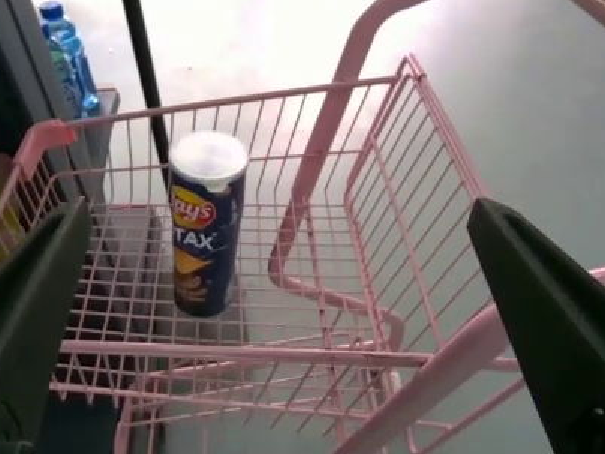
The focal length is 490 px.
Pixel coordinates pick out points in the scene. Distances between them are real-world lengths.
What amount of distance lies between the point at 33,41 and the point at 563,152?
176.0 cm

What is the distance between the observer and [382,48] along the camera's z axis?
218.7 cm

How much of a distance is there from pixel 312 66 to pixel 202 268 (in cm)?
185.2

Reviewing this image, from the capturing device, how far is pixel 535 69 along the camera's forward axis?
2140 mm

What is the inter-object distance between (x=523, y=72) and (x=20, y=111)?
6.750ft

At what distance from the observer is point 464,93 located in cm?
201.6

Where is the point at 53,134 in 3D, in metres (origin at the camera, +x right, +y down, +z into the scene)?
(-0.293, -0.109, 0.545)

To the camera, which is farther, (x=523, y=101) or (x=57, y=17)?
(x=523, y=101)

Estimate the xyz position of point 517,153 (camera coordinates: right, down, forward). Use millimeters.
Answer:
(740, -253, 1807)

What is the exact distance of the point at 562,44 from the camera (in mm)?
2274

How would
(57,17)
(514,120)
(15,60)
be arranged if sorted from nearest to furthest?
(15,60) → (57,17) → (514,120)

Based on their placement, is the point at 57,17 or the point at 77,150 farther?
the point at 57,17

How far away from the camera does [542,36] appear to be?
2.305m

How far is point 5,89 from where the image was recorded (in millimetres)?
519

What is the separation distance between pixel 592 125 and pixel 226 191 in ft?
6.287

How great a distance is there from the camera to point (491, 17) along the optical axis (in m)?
2.407

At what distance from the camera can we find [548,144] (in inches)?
72.62

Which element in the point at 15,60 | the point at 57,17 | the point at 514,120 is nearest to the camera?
the point at 15,60

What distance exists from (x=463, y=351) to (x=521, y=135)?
174.9 centimetres

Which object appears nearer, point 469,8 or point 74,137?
point 74,137

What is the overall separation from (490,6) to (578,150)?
1.014m

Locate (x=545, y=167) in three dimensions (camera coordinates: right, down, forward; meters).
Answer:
(0.817, -0.201, 1.771)

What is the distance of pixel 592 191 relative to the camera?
1.710m
